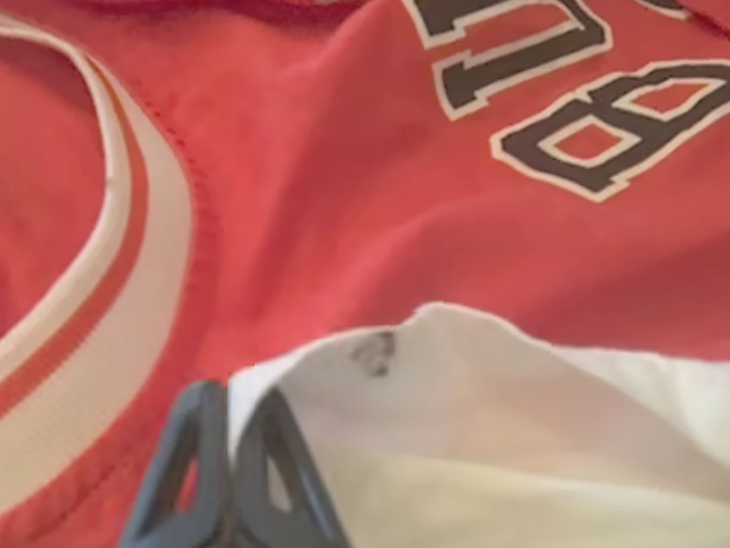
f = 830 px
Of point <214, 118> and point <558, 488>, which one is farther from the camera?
Point <214, 118>.
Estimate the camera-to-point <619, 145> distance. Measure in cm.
18.4 centimeters.
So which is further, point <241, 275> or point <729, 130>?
Point <729, 130>.
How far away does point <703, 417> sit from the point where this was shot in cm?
11.3 centimeters.
